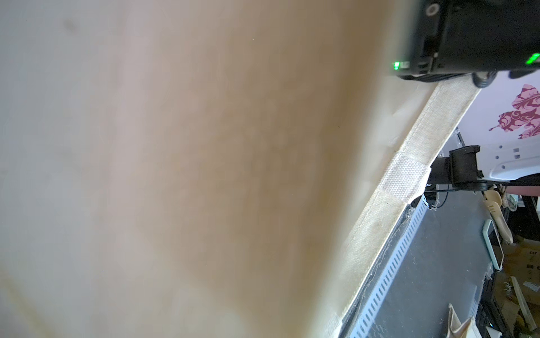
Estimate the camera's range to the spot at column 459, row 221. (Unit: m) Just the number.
0.574
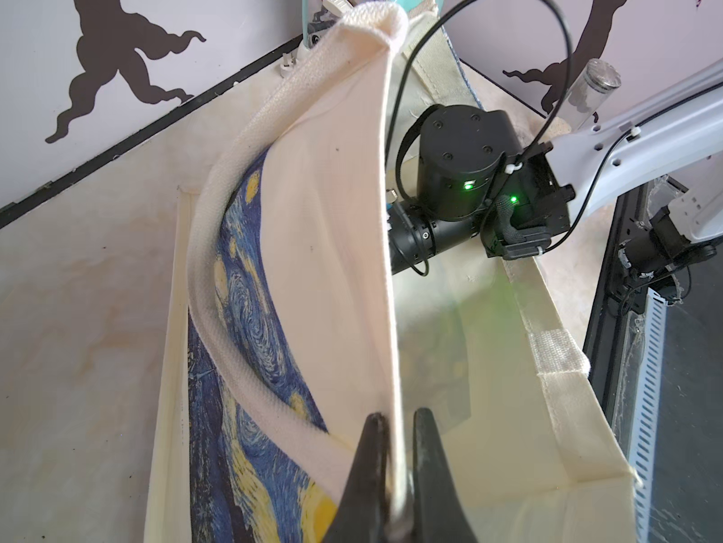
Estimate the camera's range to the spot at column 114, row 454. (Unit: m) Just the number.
0.321
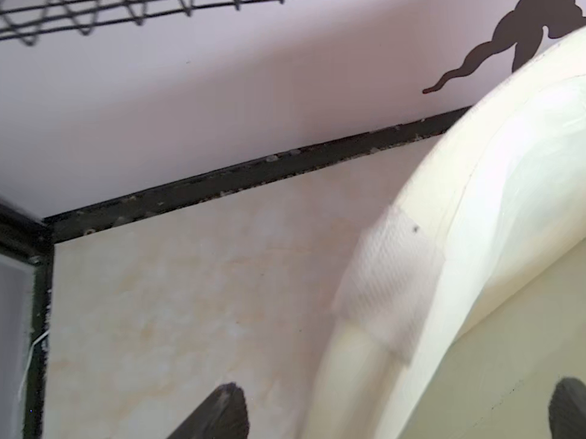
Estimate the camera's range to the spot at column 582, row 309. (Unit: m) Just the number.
0.338
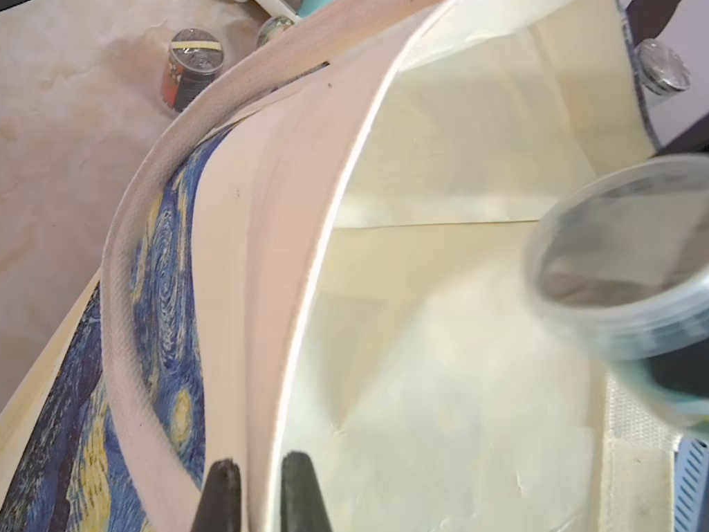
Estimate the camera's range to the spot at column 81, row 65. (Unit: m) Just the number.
0.402
